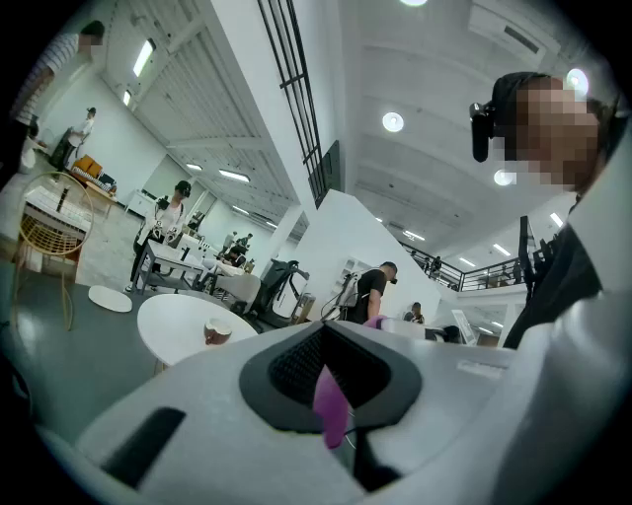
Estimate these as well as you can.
Which has the lower depth value, the mug or point 223,135? Don't guess: give 'missing' if it isn't shown. -> mug
what depth is point 190,260 at
(in meters) Number only. -> 1.56
how far apart point 234,281 and point 226,287
(in meters) Number only. -> 0.10
